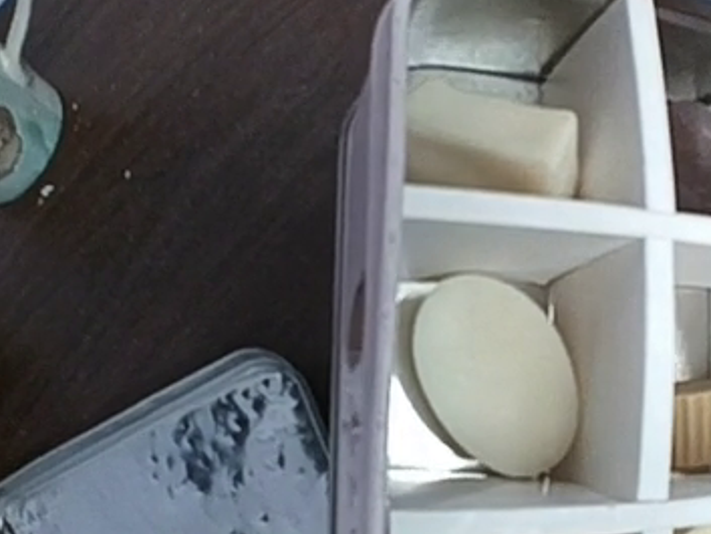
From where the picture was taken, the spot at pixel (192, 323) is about 269 mm away.
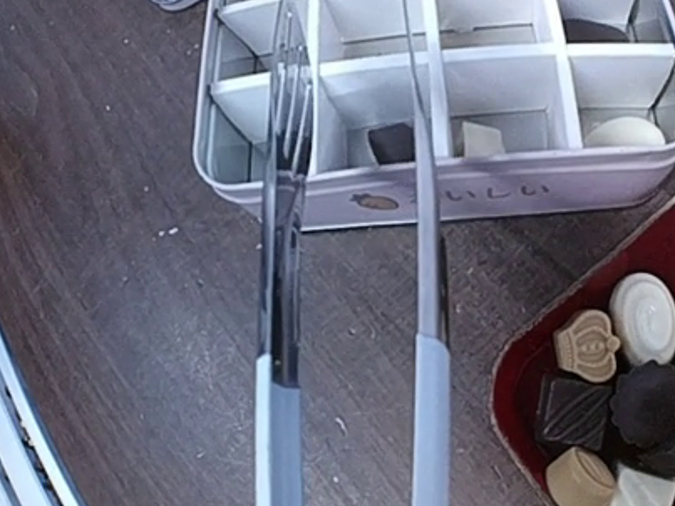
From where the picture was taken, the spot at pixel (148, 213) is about 281 mm away.
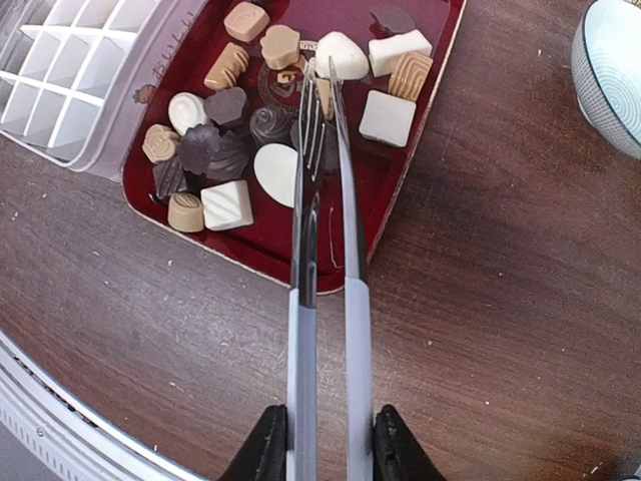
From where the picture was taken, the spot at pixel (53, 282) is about 221 mm away.
